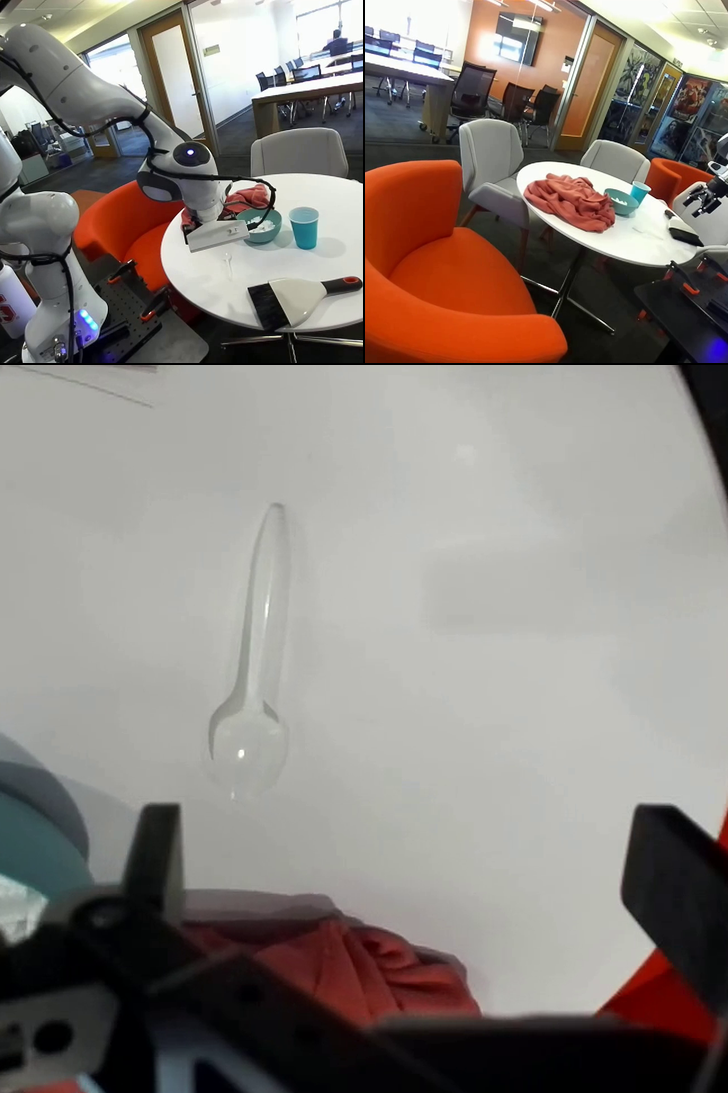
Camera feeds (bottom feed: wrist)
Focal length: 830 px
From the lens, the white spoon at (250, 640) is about 32.9 cm away.
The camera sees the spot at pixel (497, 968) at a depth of 51.6 cm.
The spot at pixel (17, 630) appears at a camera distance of 32.0 cm.
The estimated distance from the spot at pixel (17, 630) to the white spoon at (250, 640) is 9.5 cm.
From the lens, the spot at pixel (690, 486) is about 30.9 cm away.
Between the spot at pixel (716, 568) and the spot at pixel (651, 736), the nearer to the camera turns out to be the spot at pixel (716, 568).
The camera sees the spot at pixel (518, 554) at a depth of 32.1 cm.
